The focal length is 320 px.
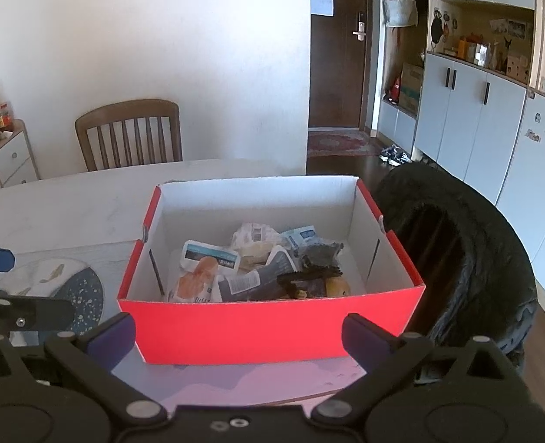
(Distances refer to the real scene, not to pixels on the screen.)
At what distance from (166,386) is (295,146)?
1.316m

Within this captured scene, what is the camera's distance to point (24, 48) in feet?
2.993

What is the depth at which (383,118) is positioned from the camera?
288.2cm

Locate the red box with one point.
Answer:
[268,335]

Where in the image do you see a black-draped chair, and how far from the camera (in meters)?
(464, 257), 0.479 meters

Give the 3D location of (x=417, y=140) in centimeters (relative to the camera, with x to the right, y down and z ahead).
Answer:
(120.0, -67.0, 242.9)

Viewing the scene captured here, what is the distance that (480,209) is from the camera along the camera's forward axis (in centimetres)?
52.9

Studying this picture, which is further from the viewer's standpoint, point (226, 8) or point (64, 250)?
point (226, 8)

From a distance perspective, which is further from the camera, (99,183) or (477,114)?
(477,114)

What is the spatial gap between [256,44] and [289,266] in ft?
3.745

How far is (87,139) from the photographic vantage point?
1.172 m

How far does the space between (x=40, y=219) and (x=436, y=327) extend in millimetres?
789

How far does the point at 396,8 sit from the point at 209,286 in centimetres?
301.5

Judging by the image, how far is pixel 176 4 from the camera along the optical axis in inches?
40.08

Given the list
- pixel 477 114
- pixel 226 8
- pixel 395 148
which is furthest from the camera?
pixel 395 148

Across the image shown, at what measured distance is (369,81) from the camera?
9.442 ft

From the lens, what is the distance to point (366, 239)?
1.357ft

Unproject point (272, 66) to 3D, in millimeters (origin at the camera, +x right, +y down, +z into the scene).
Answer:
(12, -649, 1246)

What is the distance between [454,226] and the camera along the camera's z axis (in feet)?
1.720
